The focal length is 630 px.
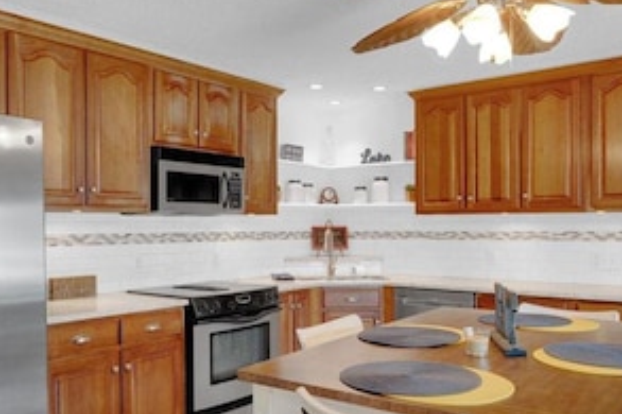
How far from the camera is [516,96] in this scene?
181 inches

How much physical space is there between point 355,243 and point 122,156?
8.37ft

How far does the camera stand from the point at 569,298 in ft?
13.0

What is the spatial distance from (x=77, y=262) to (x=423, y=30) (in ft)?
8.30

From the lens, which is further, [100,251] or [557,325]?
[100,251]

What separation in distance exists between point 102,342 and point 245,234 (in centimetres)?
200

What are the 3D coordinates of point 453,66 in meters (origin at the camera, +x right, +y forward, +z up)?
(0.95, 4.37, 0.94)

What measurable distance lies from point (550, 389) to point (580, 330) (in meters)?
1.01

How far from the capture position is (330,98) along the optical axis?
5.43 meters

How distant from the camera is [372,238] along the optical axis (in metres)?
5.56

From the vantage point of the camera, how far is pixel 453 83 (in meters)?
4.81

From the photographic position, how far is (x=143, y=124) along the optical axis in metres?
3.84

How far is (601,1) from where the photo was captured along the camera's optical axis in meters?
2.13

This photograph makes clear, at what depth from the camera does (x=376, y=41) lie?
2.48 m

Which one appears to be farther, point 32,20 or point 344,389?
point 32,20

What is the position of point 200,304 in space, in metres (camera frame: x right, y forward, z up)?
(-0.65, 3.63, -0.58)

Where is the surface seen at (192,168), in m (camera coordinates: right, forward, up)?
(-0.78, 4.06, 0.24)

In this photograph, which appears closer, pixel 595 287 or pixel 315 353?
pixel 315 353

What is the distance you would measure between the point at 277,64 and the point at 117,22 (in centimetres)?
120

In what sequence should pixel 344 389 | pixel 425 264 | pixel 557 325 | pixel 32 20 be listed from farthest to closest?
1. pixel 425 264
2. pixel 32 20
3. pixel 557 325
4. pixel 344 389

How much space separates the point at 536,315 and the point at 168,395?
2.02m

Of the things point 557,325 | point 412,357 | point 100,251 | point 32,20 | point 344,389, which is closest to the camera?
point 344,389

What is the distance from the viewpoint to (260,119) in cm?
479
